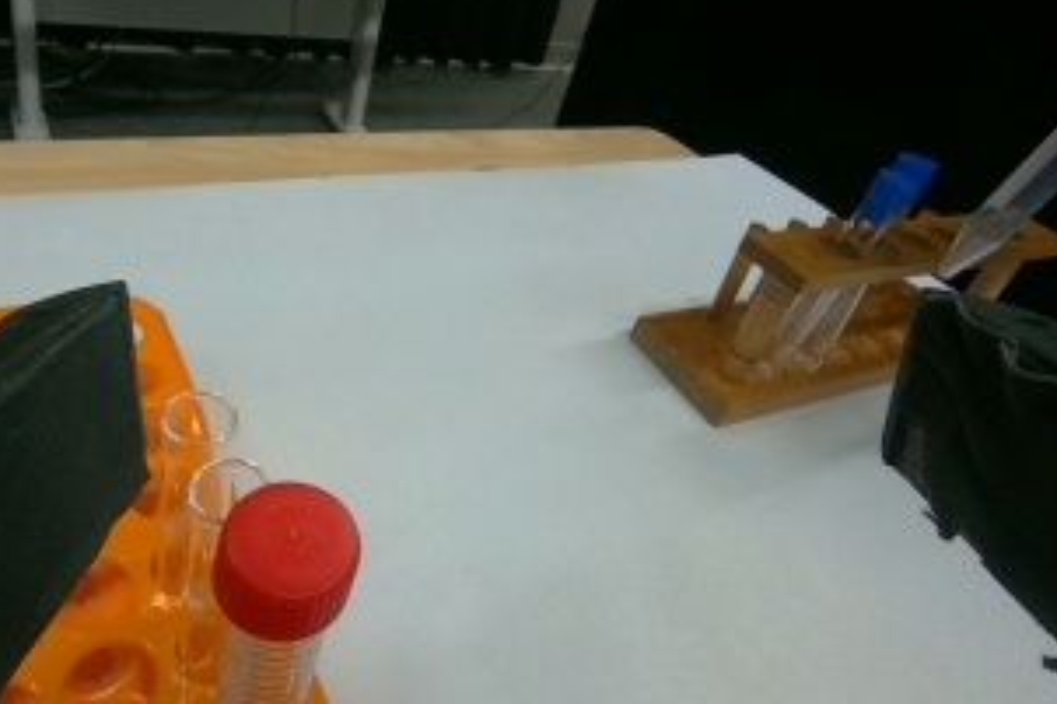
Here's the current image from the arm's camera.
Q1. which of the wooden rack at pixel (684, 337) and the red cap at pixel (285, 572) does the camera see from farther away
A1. The wooden rack

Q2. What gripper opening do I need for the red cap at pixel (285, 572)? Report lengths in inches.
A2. 0.8 in

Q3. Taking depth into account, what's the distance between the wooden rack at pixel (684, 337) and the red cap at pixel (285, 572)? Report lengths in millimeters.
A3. 309 mm

